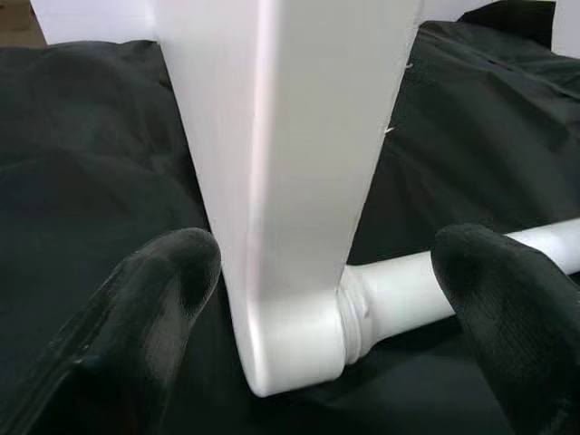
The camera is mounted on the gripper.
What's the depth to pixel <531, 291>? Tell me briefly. In this image, the depth of pixel <531, 291> is roughly 2.7 inches.
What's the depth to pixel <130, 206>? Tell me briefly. In this image, the depth of pixel <130, 206> is roughly 9.5 inches.
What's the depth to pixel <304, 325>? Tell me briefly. In this image, the depth of pixel <304, 325> is roughly 5.7 inches.
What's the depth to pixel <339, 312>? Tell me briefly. In this image, the depth of pixel <339, 312> is roughly 5.9 inches.
